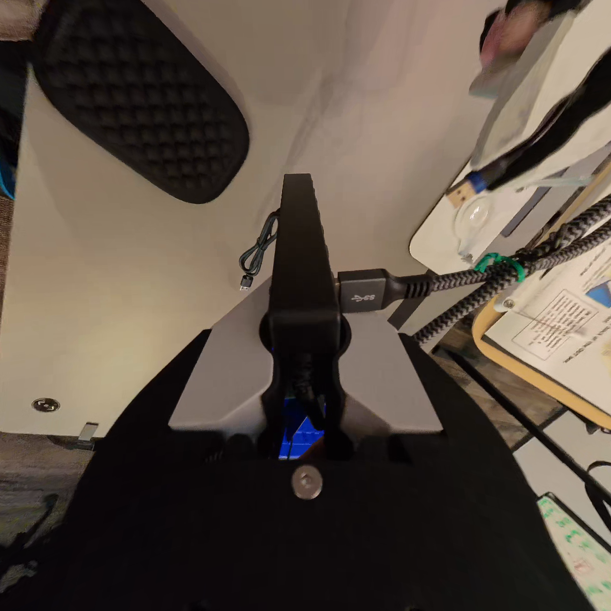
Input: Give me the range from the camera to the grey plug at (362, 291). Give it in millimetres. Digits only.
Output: 95
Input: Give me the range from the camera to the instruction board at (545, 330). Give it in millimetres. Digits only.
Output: 322
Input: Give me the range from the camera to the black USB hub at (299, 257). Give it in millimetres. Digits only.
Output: 97
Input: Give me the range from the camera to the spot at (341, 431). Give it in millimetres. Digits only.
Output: 76
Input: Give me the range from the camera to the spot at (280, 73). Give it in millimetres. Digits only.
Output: 284
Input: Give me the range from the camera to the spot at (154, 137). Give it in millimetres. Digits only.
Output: 270
